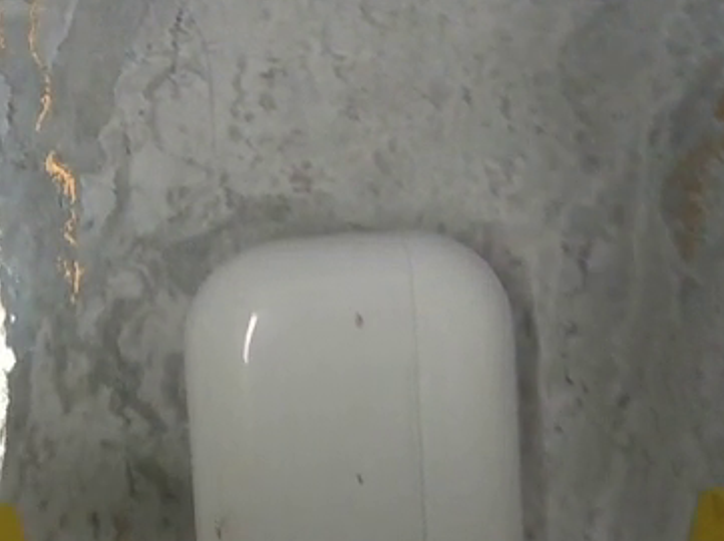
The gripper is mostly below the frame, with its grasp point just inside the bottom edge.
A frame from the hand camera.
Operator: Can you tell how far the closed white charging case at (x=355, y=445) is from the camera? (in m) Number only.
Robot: 0.10
